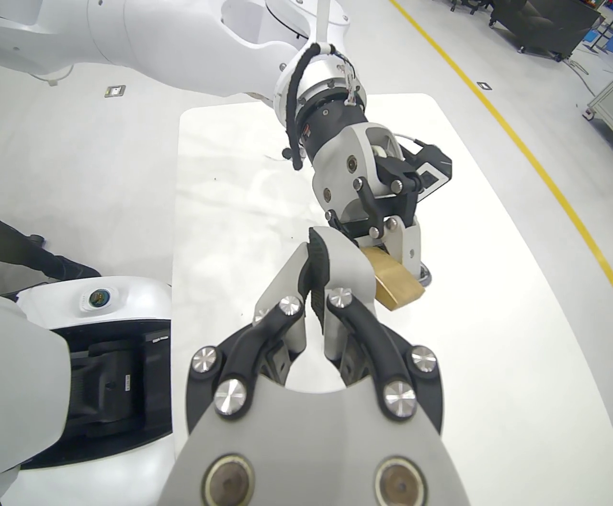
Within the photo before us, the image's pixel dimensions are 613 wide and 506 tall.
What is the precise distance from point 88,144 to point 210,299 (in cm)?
196.6

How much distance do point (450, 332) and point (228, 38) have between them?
16.77 inches

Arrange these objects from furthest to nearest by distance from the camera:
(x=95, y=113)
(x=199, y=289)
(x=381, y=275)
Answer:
(x=95, y=113) > (x=199, y=289) > (x=381, y=275)

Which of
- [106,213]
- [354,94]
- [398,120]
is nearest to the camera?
[354,94]

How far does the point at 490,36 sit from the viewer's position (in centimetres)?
260.8

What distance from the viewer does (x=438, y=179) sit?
8.96 inches

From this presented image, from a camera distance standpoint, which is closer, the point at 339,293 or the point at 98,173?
the point at 339,293

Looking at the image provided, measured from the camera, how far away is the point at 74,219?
121.8 centimetres

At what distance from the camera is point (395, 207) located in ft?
0.50

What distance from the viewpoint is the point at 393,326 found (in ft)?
1.05

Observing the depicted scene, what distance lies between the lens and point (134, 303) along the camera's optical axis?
673 mm

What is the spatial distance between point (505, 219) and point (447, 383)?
32.0cm

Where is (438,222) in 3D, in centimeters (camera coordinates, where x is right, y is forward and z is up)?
(22.5, 40.5, 3.4)

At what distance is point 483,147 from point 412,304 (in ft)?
6.08

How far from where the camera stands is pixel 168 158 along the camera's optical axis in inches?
56.65

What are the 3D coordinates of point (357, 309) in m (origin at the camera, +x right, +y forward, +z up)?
(0.017, 0.082, -0.024)

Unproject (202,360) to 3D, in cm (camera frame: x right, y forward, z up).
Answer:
(-3.4, 7.0, -3.7)

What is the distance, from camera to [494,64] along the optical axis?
2253mm

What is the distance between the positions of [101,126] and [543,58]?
187.43 inches

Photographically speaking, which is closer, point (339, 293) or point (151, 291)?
point (339, 293)

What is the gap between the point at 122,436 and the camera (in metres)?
0.51

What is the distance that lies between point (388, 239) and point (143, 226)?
1.46 meters

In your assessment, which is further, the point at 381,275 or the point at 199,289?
the point at 199,289
